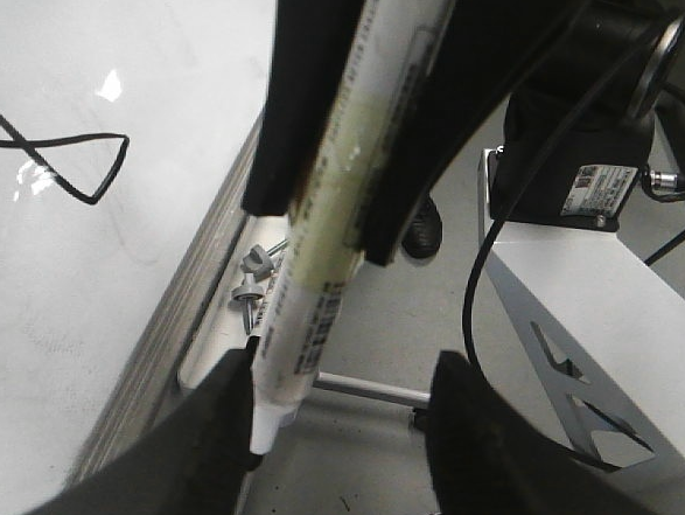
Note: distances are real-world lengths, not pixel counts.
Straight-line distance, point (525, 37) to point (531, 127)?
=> 306 millimetres
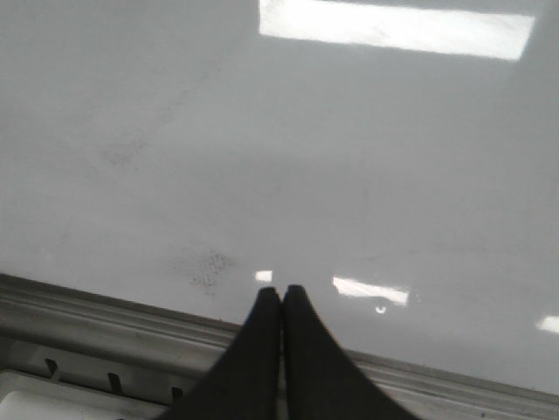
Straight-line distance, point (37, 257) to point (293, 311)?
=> 112 millimetres
